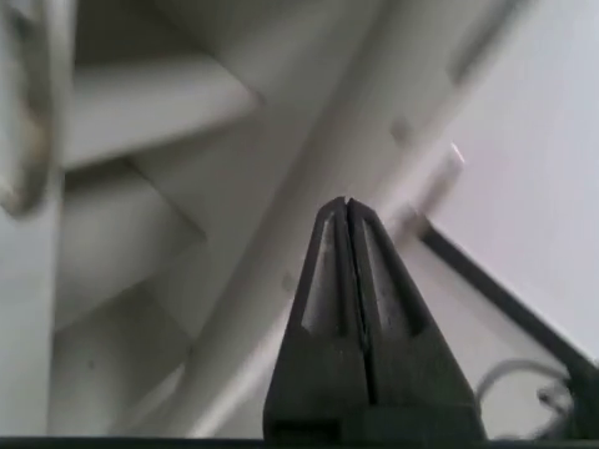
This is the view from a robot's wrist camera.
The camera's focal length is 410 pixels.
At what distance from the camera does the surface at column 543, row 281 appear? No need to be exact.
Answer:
90 centimetres
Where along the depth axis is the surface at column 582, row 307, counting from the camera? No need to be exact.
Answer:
87 centimetres
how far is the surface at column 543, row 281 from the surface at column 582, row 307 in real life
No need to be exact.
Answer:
9 centimetres
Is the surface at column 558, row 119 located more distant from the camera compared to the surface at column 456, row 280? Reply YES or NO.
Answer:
NO
